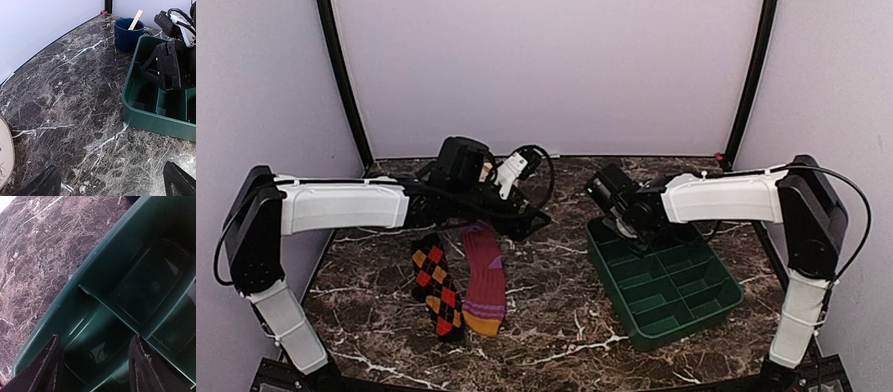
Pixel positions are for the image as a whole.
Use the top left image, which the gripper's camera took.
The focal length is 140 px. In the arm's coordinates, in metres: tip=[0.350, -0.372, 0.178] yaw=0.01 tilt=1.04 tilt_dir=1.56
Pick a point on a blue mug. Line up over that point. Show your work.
Blue mug: at (127, 34)
Spot straight below the gripper: (109, 180)
Gap right in the image: about 0.052 m
Gap up in the image: about 0.345 m
Image right, in the arm's axes = (cos(yaw), sin(yaw)) = (cos(0.01), sin(0.01)) = (1.000, 0.010)
Image up, in the arm's axes = (-sin(yaw), cos(yaw)) = (-0.010, 1.000)
Move = gap right * image right + gap up * image up = 0.052 * (1.000, 0.010) + 0.345 * (-0.010, 1.000) = (0.049, 0.346) m
Target = tip + move = (0.350, -0.372) + (0.049, 0.346) = (0.399, -0.026) m
Distance to move = sqrt(0.049^2 + 0.346^2) = 0.349 m
Already lined up (within 0.02 m)? 0.349 >= 0.02, so no
